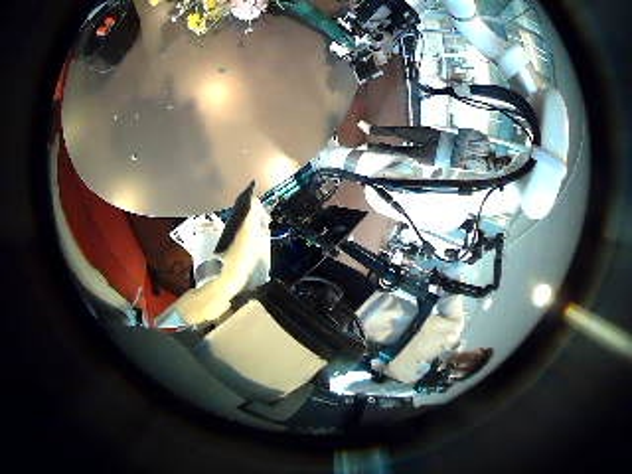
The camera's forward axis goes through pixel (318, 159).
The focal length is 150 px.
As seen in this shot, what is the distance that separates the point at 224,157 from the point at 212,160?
24 mm

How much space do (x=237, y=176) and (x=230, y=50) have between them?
248 mm

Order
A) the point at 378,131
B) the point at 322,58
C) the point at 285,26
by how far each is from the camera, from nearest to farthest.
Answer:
the point at 285,26
the point at 322,58
the point at 378,131

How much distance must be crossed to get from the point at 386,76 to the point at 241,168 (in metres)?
2.404

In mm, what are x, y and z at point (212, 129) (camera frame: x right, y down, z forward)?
(-191, -56, 231)

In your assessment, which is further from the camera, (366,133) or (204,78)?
(366,133)

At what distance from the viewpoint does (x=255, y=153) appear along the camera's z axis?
29.7 centimetres

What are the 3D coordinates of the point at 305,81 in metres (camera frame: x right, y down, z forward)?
(-0.031, -0.187, 0.330)

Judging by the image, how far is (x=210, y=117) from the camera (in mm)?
224

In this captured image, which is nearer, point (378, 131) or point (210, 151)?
point (210, 151)

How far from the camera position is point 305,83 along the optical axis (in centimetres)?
33.1

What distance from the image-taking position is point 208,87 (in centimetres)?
20.7

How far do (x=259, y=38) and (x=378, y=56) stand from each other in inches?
10.55

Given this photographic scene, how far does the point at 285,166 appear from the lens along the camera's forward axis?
1.150ft

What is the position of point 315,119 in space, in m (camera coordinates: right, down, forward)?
(-0.008, -0.105, 0.375)

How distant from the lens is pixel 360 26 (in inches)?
10.24

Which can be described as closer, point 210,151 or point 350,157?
point 210,151

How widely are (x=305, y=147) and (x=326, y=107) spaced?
12.3 centimetres

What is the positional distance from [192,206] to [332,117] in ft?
1.310

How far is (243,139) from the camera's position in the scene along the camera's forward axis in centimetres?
27.4

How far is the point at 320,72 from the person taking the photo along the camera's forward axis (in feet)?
1.149

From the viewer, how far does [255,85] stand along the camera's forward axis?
262 millimetres

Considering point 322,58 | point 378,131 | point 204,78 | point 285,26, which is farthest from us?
point 378,131
